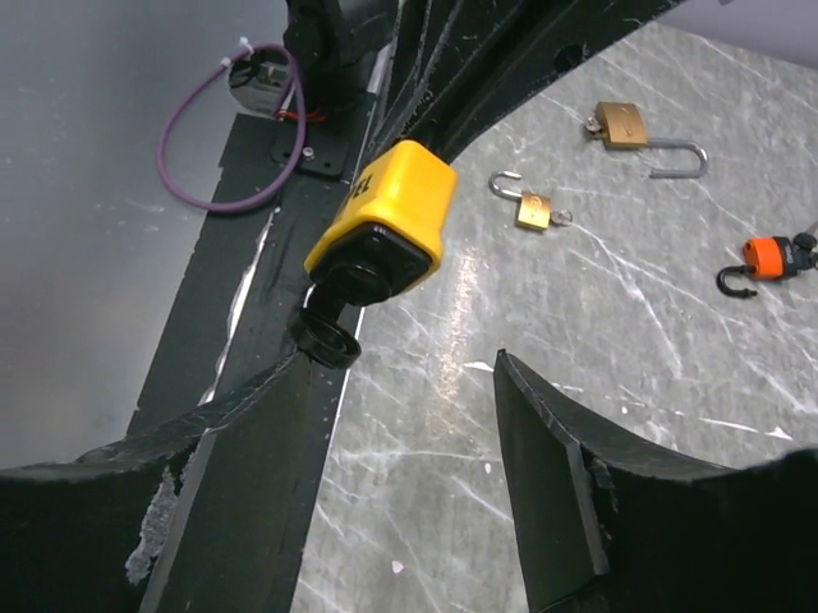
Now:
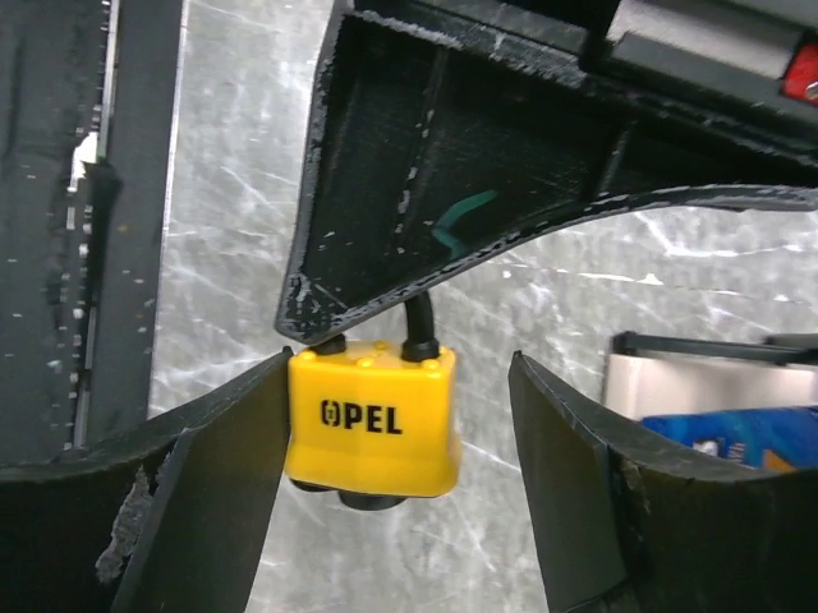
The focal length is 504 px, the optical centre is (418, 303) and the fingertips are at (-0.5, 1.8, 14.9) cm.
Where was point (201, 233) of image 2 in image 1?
[378, 350]
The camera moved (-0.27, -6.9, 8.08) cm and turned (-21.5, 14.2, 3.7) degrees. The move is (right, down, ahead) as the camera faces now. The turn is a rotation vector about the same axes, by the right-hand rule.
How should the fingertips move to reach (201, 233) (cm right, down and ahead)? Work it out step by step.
Same point in image 1: (378, 350)
Lens distortion: small
With the camera's turn undone = (378, 350) rotated by (21.5, -14.2, -3.7) degrees = (239, 160)
Shift in y = 160 - 233 = -73 px
Pixels from centre = 160 - 303 = -143 px
Depth = (focal length · move down - pixels from centre · move ahead) / shift = (504 · (-6.9) - (-143) · 8.08) / (-73) = (-3477.6 - (-1155.44)) / (-73) = -2322.16 / (-73) = 31.8 cm
Right of the camera = (x - centre x) · depth / focal length = (201 - 418) · 31.8 / 504 = -13.7 cm
Down from the camera = (y - centre y) · depth / focal length = (233 - 303) · 31.8 / 504 = -4.4 cm
Offset = (right, down, depth) - fingertips = (-13.7, -4.4, 31.8) - (-0.5, 1.8, 14.9) = (-13.2, -6.2, 16.9) cm
If I closed now, would that point be between the fingertips? no
